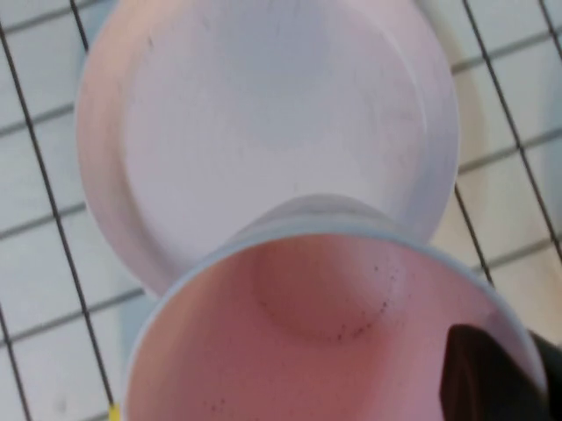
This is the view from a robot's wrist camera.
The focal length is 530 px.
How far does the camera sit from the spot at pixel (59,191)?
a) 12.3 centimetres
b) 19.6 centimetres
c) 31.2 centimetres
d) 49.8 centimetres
c
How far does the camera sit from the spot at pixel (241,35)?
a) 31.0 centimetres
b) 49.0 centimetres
a
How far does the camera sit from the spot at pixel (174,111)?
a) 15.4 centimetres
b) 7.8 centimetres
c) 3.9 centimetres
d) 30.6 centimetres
d
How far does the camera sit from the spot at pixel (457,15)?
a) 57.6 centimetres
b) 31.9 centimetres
b
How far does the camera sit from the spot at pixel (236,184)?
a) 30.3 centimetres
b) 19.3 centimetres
a
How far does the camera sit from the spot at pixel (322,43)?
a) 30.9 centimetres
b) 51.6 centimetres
a
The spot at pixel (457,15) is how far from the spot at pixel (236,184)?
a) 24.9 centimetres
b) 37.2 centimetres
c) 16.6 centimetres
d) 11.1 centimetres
c
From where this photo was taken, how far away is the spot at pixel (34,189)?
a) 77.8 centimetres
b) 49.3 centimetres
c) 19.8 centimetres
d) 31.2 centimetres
d
